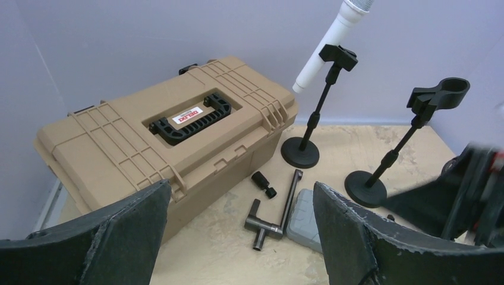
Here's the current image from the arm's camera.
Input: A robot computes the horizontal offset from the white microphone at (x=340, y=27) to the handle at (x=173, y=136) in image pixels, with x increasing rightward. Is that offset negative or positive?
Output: Negative
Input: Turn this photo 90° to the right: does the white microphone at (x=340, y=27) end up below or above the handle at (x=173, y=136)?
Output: Below
